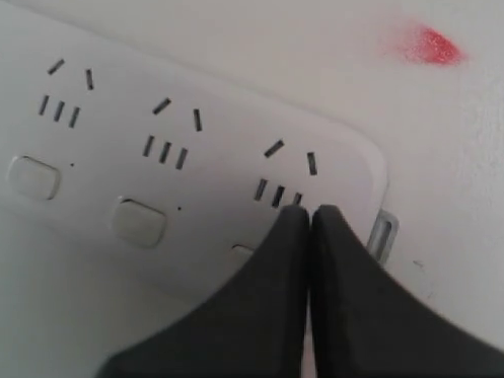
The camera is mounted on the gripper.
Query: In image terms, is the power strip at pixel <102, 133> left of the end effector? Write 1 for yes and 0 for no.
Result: 1
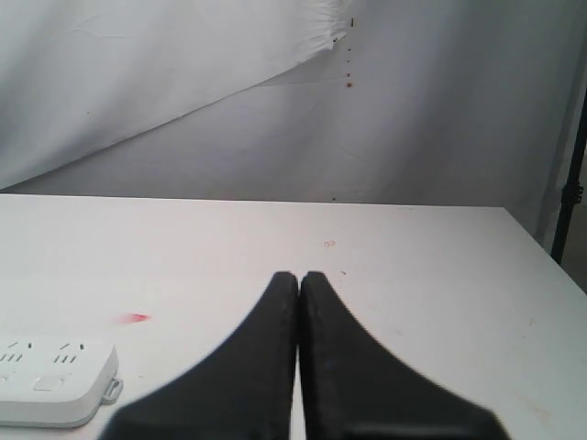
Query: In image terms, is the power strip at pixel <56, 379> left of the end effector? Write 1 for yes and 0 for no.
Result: 1
